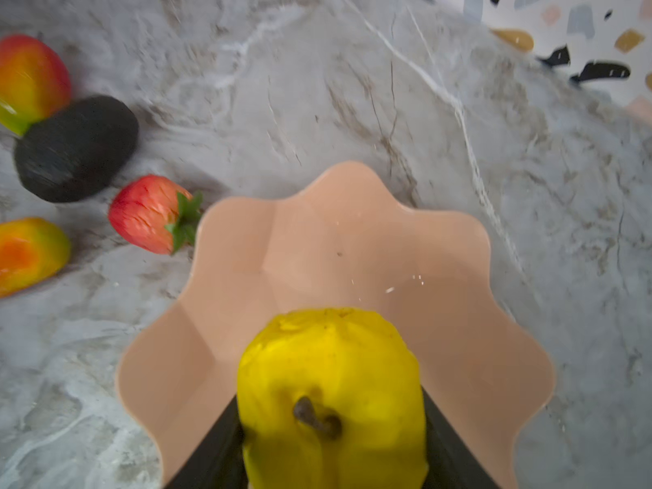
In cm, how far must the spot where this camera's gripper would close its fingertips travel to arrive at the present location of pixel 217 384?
12.2

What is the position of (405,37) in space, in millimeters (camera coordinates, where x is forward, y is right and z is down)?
(316, 93, -227)

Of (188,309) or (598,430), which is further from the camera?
(598,430)

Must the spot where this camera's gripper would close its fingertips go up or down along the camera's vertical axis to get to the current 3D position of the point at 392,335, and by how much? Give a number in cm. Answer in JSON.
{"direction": "up", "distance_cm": 2.3}

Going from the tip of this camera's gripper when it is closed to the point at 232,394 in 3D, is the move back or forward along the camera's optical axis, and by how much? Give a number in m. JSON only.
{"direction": "forward", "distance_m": 0.095}

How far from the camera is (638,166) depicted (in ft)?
0.999

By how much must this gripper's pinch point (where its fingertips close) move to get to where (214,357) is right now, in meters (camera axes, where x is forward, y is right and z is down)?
(0.094, -0.076, 0.023)

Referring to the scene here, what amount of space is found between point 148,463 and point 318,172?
0.248m

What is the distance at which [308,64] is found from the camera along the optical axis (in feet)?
0.960

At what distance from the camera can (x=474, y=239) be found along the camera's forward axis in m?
0.191

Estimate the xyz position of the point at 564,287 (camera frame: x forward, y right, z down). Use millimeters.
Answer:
(259, 229, 38)

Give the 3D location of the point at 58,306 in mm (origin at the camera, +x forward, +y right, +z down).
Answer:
(214, -205, 44)

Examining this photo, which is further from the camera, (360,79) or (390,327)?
(360,79)

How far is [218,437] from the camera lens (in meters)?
0.070

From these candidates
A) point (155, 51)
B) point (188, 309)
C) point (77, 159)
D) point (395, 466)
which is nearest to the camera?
point (395, 466)

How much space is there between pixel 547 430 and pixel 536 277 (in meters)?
0.121

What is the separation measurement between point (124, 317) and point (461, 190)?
0.316m

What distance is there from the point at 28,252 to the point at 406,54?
379 millimetres

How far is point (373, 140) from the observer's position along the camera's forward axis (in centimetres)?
27.8

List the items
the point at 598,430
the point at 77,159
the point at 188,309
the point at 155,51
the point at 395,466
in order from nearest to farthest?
the point at 395,466 < the point at 188,309 < the point at 77,159 < the point at 598,430 < the point at 155,51

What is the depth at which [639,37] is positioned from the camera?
0.294m

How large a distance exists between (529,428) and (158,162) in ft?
1.260

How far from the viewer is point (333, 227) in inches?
8.42

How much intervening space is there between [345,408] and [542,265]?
27.9 cm

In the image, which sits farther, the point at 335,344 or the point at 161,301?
the point at 161,301

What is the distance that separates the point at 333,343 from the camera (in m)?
0.077

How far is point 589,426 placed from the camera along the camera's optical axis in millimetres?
230
